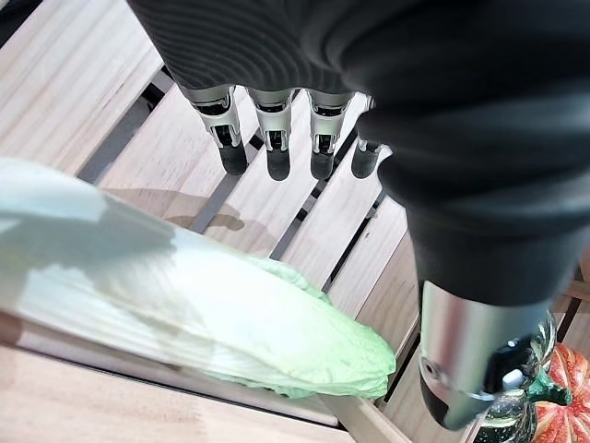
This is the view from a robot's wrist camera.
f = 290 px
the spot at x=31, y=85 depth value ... 0.17 m
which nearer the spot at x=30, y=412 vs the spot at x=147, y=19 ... The spot at x=147, y=19
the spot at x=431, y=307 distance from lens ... 0.06 m
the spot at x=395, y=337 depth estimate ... 0.29 m
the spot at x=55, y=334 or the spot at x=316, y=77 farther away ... The spot at x=55, y=334
